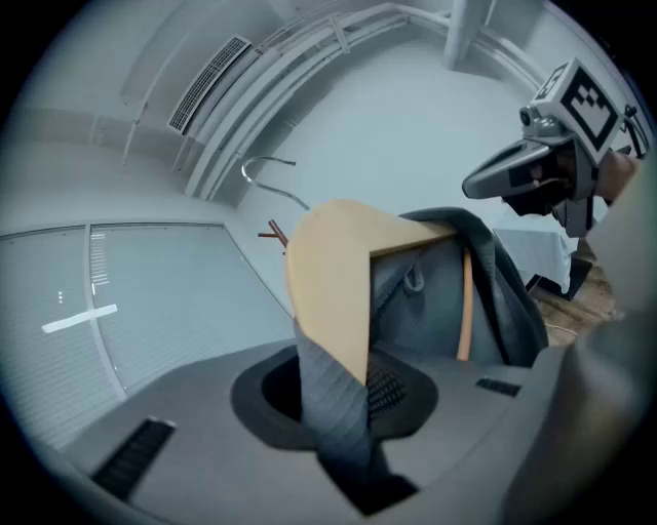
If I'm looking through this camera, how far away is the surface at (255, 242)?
115.2 cm
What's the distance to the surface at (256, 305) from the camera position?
80.6 cm
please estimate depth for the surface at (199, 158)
72.9 cm
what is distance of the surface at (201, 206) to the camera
88.1 cm
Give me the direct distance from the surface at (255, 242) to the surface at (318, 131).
96.6 cm
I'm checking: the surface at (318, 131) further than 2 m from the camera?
no
